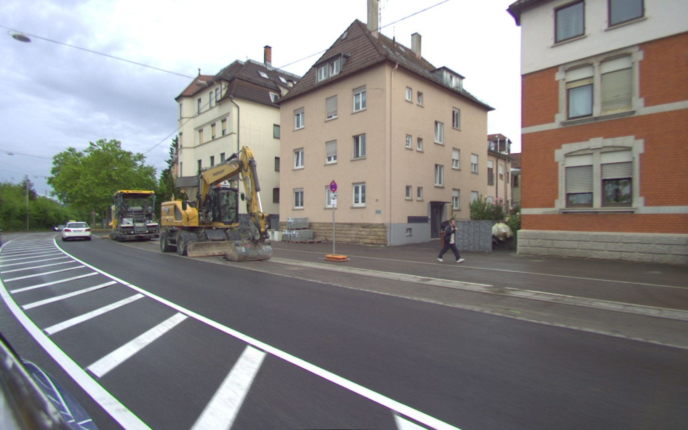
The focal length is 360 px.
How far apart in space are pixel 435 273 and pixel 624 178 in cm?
753

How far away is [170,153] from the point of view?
79.4 m

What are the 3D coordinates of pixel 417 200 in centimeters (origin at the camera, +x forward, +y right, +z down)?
(2152, 475, -79)

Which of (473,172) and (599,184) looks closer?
(599,184)

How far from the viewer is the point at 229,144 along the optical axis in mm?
32949

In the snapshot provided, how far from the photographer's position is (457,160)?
25.1 m

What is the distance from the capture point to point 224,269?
1252 cm

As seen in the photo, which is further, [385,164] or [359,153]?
[359,153]

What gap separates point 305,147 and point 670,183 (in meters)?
18.8

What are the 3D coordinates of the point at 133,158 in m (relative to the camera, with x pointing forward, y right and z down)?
(56.24, -32.25, -8.37)

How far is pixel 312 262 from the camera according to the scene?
14.4 metres

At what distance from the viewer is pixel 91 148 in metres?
51.7

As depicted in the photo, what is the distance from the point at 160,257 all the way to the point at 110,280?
8182mm

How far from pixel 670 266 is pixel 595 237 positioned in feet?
6.86

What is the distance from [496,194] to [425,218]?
1546 centimetres

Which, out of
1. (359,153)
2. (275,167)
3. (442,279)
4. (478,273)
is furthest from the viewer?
(275,167)

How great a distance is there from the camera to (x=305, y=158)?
2465cm

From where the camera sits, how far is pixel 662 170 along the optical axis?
448 inches

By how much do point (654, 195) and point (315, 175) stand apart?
56.3 feet

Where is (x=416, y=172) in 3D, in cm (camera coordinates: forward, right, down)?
(2150, 472, -242)

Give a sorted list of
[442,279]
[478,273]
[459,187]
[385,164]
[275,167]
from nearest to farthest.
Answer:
[442,279] < [478,273] < [385,164] < [459,187] < [275,167]

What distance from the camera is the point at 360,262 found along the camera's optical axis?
47.1 feet

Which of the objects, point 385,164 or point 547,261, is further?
point 385,164
